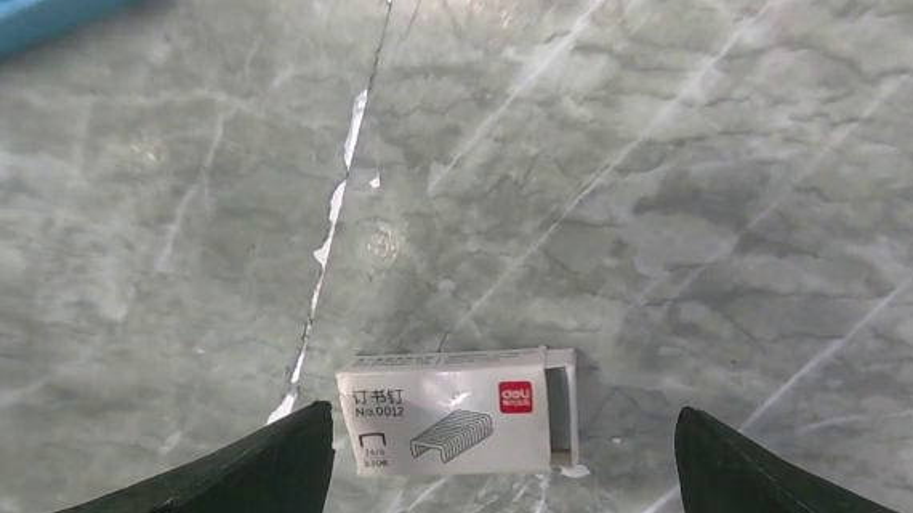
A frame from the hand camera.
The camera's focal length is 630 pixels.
In which lateral direction, left or right, does the small white staple box located at x=446, y=411 sit relative to the gripper?
left
How far into the scene is the small white staple box located at x=446, y=411, counting from the camera, in cm? Leave out the unit.
16
